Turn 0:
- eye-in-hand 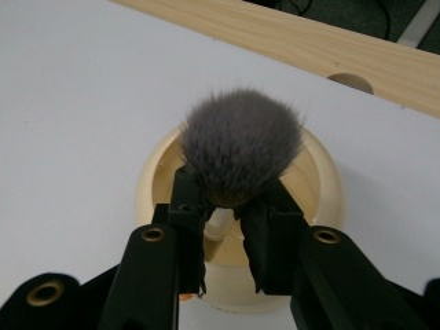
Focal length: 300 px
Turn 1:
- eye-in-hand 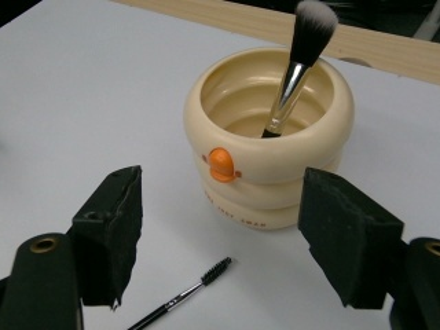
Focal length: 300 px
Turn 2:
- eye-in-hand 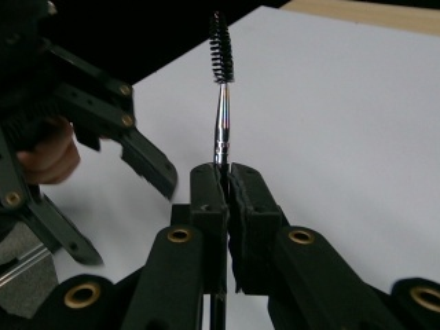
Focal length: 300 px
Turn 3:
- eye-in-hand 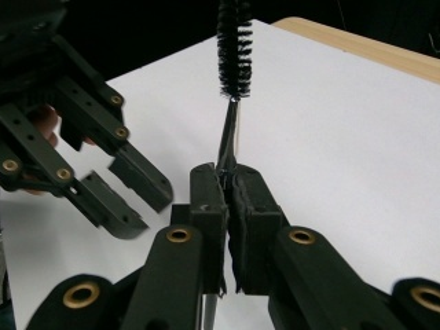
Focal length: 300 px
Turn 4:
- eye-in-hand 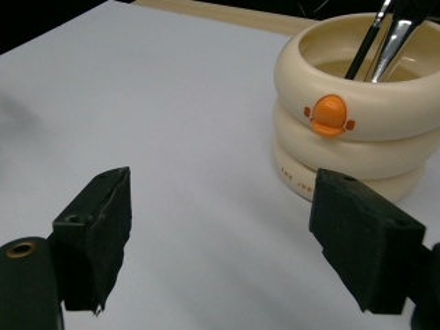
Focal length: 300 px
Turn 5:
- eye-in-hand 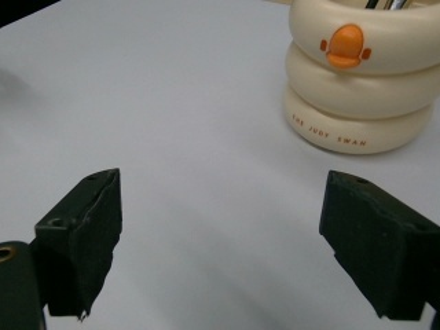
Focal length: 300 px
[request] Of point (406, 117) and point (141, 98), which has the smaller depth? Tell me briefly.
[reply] The closer one is point (406, 117).
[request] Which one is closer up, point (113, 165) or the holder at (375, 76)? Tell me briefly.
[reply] That's the holder at (375, 76).
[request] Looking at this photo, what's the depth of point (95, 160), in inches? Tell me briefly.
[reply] 9.7 inches or so.
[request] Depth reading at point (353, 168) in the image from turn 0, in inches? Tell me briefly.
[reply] Approximately 9.6 inches.
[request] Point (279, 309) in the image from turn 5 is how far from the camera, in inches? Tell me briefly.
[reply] About 6.3 inches from the camera.
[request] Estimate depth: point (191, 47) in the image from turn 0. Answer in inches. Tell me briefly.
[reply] Its depth is about 13.1 inches.
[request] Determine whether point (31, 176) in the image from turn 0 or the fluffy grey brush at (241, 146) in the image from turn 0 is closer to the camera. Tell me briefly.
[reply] The fluffy grey brush at (241, 146) in the image from turn 0 is in front.
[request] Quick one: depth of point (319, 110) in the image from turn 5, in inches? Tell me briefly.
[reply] Roughly 8.1 inches.
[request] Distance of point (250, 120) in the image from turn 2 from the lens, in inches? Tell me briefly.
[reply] About 14.3 inches.
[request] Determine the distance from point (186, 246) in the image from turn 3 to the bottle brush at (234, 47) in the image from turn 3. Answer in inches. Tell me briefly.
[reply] approx 2.3 inches
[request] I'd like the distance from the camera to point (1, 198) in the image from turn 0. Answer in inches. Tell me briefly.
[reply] Depth: 10.5 inches.
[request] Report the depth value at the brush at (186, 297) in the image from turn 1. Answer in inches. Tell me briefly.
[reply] It's roughly 8.4 inches from the lens.
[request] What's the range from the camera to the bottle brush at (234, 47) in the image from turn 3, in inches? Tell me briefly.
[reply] The bottle brush at (234, 47) in the image from turn 3 sits about 3.5 inches away.
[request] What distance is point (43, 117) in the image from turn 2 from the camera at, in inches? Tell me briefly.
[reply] Approximately 6.7 inches.
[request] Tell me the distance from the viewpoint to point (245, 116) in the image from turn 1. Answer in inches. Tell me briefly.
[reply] Roughly 9.6 inches from the viewpoint.
